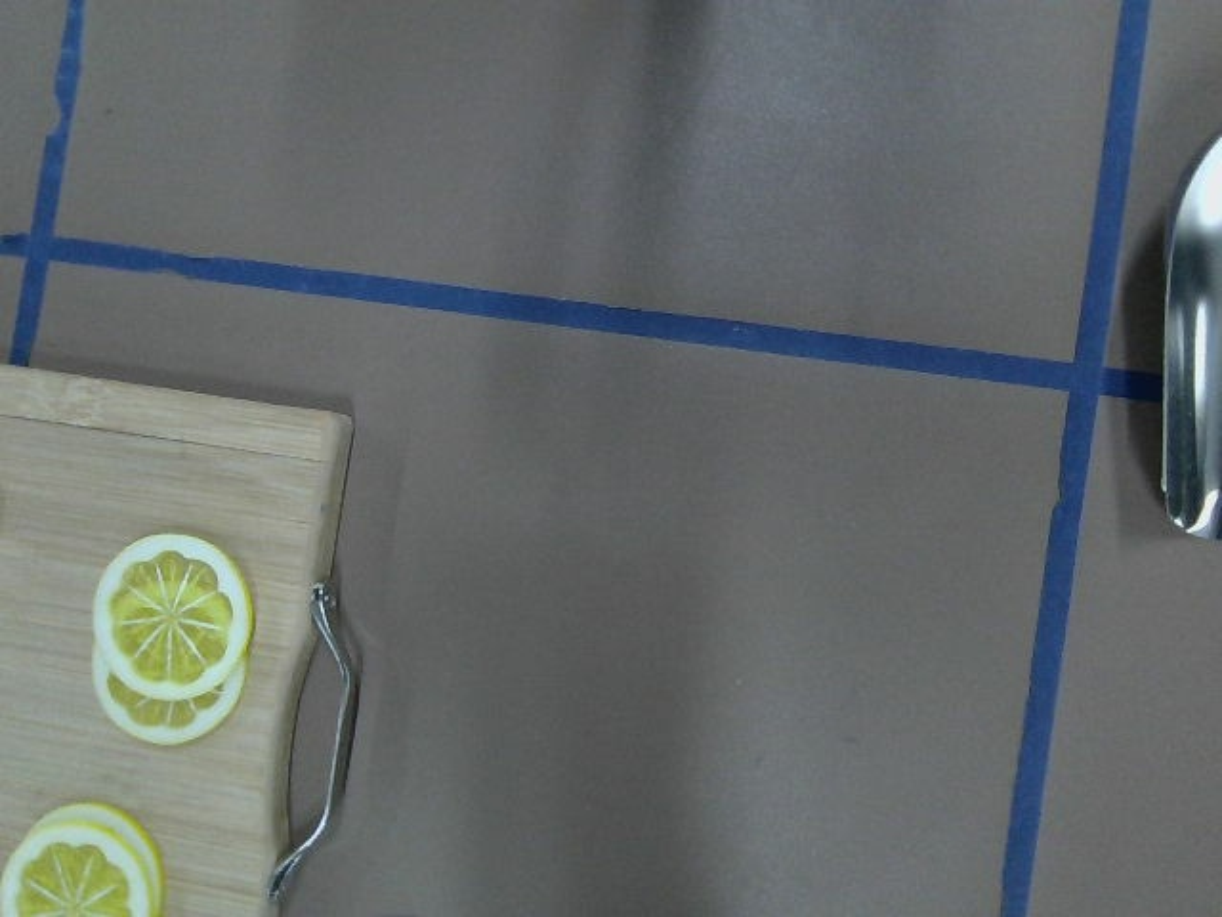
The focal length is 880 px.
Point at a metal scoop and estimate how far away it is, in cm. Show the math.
Pixel: (1194, 228)
Opposite edges: (1191, 169), (1191, 533)
Span in pixels = 533 - 169 = 364 px
Physical span: about 12.0 cm
Distance = focal length * physical span / span in pixels = 880 * 12.0 / 364 = 29.0 cm
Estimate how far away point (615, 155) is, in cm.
32.9
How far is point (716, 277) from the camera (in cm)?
32.4
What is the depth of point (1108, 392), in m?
0.310
